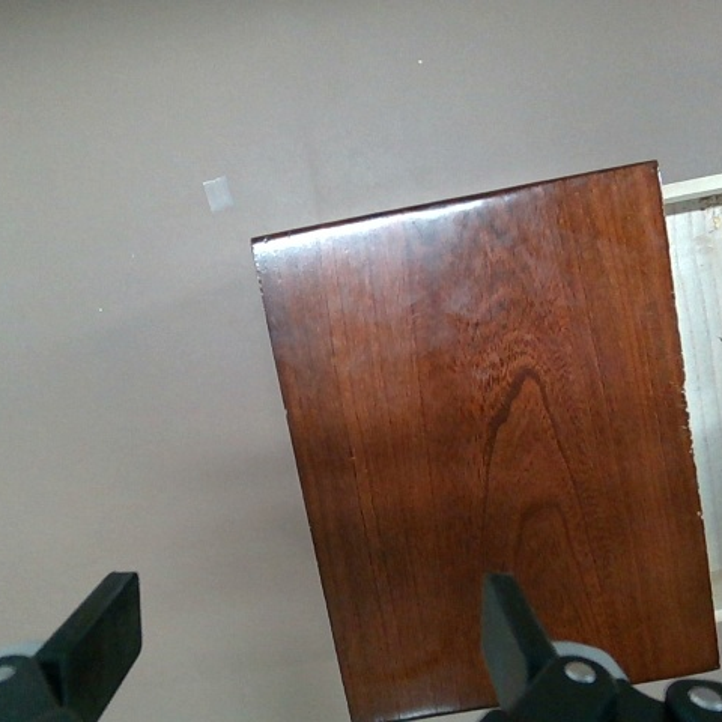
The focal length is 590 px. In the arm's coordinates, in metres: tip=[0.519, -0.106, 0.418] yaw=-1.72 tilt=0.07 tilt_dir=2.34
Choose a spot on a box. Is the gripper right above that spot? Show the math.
Box: at (497, 436)
Where the gripper would land: (347, 416)
Error right in the picture ≈ 0.096 m
Error up in the picture ≈ -0.015 m
Picture right, in the arm's axes = (cos(yaw), sin(yaw)) = (cos(-1.72), sin(-1.72)) = (-0.149, -0.989)
Picture up, in the arm's axes = (-sin(yaw), cos(yaw)) = (0.989, -0.149)
Move = error right × picture right + error up × picture up = 0.096 × (-0.149, -0.989) + (-0.015) × (0.989, -0.149) = (-0.029, -0.093) m
Goal = tip + move = (0.519, -0.106) + (-0.029, -0.093) = (0.490, -0.199) m
Distance to move = √((-0.029)² + (-0.093)²) = 0.097 m
Lined up (within 0.02 m)? 0.097 ≥ 0.02, so no
